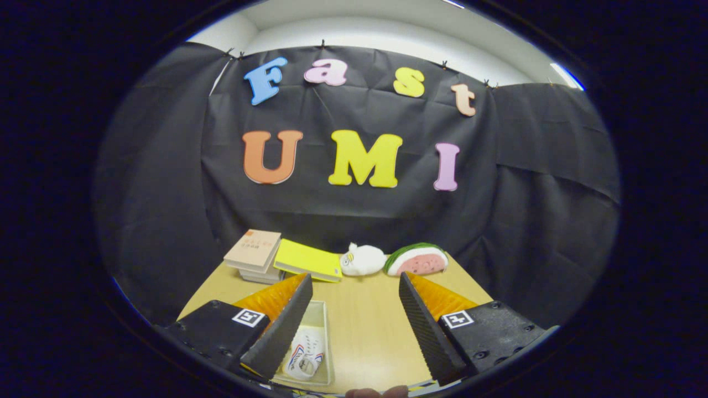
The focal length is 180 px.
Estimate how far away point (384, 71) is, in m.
0.705
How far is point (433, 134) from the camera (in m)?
0.839
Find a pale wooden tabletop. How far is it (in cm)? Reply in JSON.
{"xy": [364, 331], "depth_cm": 38.8}
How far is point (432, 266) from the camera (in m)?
0.691
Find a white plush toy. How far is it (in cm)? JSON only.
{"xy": [363, 260], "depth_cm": 67.8}
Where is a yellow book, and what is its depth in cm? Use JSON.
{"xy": [307, 260], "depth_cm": 62.1}
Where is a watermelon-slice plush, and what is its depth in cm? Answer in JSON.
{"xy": [417, 260], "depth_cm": 68.2}
